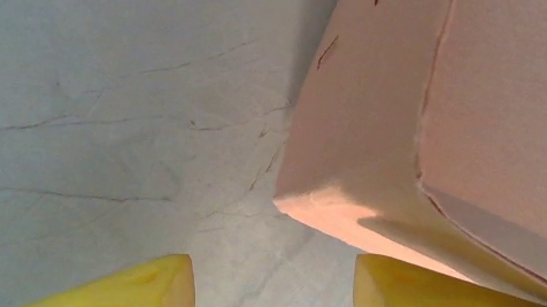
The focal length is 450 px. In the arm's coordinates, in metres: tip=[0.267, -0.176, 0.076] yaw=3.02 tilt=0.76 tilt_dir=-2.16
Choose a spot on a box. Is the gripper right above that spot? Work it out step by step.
Box: pixel (467, 142)
Spot straight below the gripper: (202, 253)
Gap right in the image ≈ 0.012 m
Gap up in the image ≈ 0.024 m
Image right, in the arm's axes = (cos(yaw), sin(yaw)) = (cos(3.02), sin(3.02)) = (-0.993, 0.121)
Image up, in the arm's axes = (-sin(yaw), cos(yaw)) = (-0.121, -0.993)
Move = gap right × image right + gap up × image up = 0.012 × (-0.993, 0.121) + 0.024 × (-0.121, -0.993) = (-0.015, -0.022) m
New position = tip + move = (0.267, -0.176) + (-0.015, -0.022) = (0.252, -0.198) m
Distance to move = √((-0.015)² + (-0.022)²) = 0.027 m
Lined up (within 0.02 m)? 0.027 ≥ 0.02, so no
